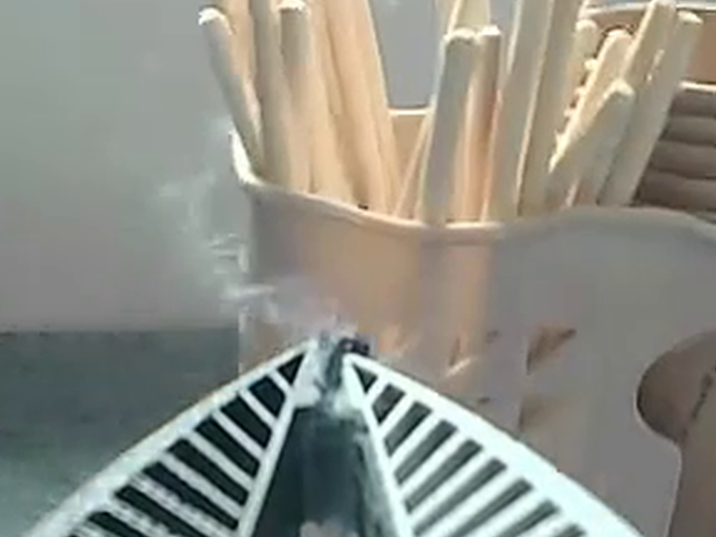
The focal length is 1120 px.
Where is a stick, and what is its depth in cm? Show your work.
Location: (672, 68)
Opposite edges: (612, 205), (693, 12)
Span in pixels = sqrt((693 - 612)^2 + (205 - 12)^2) = 209 px
Real span ≈ 3.9 cm
Depth = focal length * real span / span in pixels = 1120 * 3.9 / 209 = 20.9 cm
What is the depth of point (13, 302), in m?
0.473
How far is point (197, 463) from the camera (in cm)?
10.9
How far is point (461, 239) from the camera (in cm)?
20.5
